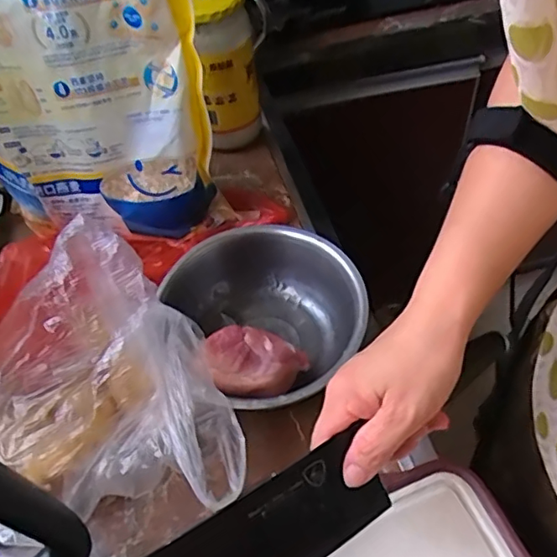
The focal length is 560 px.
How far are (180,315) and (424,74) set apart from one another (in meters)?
0.68

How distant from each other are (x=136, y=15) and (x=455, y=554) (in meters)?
0.46

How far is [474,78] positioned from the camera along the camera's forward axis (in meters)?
0.94

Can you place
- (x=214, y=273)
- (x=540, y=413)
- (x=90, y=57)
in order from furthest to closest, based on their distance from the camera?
(x=214, y=273)
(x=90, y=57)
(x=540, y=413)

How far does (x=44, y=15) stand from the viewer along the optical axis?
0.45 meters

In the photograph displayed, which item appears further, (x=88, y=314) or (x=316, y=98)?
(x=316, y=98)

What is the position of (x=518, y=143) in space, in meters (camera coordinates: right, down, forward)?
(0.143, -0.080, 0.335)

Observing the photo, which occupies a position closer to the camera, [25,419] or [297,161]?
[25,419]

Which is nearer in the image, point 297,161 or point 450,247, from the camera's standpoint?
point 450,247

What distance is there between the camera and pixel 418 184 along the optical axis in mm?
980

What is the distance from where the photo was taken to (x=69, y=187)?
54.1cm

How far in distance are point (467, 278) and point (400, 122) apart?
2.233 feet

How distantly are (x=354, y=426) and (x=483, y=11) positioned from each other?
0.82m

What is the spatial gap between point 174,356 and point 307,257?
6.62 inches

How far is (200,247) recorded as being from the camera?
519 millimetres

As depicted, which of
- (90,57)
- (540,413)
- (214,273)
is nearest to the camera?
(540,413)

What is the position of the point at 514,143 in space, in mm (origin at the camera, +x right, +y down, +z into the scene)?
(140, -80, 336)

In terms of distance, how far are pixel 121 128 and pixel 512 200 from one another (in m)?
0.34

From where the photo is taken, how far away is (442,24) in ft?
2.97

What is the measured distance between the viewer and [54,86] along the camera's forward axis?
47.4 cm

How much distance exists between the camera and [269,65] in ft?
2.88

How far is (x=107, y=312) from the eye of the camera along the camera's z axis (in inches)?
15.96

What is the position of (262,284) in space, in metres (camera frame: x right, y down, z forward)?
(-0.016, 0.006, 0.555)
